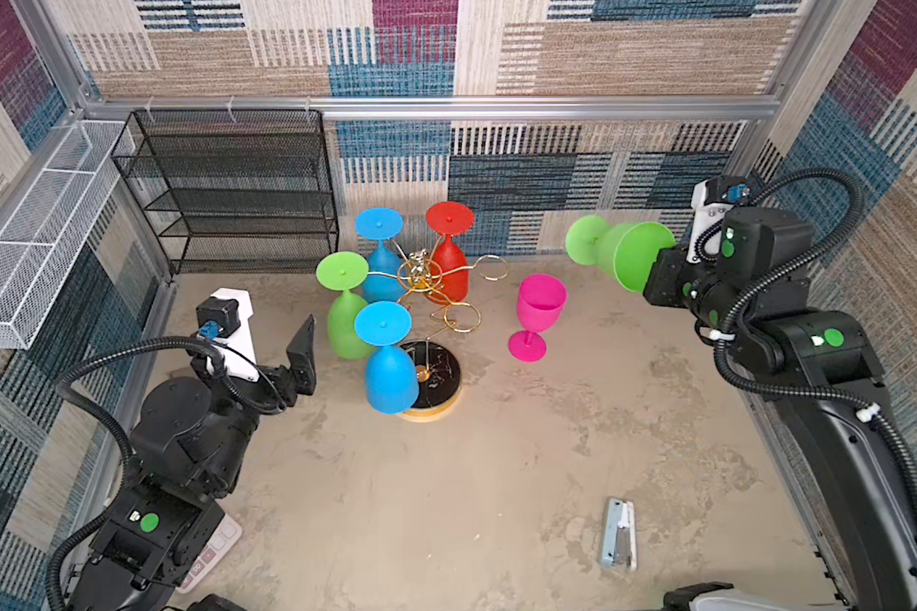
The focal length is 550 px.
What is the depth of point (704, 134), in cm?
103.8
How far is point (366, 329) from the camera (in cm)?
72.5
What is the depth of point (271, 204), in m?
1.153
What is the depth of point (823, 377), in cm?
43.0
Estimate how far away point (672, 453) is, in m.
0.941
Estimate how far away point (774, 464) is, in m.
0.927
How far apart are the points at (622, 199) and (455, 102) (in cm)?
42.7
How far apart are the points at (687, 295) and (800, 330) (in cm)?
14.2
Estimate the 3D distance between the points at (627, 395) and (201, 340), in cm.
78.7
